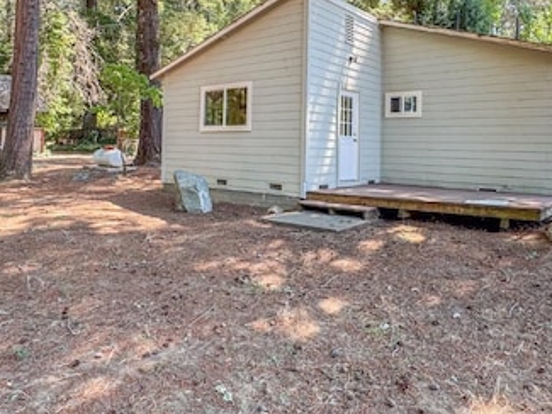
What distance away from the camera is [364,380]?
274 cm

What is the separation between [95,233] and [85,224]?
59cm

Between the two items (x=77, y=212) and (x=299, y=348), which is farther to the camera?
(x=77, y=212)

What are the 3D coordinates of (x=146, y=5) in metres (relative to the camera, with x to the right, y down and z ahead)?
(-3.54, -5.59, 12.61)

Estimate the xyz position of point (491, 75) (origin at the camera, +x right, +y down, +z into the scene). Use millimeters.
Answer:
(3850, -2357, 7947)

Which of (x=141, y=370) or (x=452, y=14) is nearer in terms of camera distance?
(x=141, y=370)

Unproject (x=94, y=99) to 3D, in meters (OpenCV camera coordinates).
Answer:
(-6.33, -3.89, 16.68)

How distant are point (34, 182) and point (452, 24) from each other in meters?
11.6

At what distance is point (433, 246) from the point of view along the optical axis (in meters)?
5.38

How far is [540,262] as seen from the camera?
14.8 ft

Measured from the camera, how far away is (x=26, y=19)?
10.1 metres

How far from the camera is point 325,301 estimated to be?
3.93 m

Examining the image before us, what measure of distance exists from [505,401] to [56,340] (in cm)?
263

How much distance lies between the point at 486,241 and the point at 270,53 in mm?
4779

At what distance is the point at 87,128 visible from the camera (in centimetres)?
2521

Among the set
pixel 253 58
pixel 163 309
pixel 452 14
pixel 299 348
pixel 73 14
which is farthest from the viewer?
pixel 73 14

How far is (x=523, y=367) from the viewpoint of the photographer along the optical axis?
9.33 ft

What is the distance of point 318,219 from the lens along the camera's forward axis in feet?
22.8

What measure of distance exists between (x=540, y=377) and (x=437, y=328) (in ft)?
2.48

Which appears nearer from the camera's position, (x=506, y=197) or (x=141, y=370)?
(x=141, y=370)

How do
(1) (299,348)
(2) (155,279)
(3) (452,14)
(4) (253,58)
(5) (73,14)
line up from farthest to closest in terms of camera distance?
(5) (73,14) > (3) (452,14) > (4) (253,58) > (2) (155,279) > (1) (299,348)

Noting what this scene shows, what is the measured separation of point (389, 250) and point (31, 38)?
926 centimetres

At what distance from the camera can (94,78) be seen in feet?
53.5
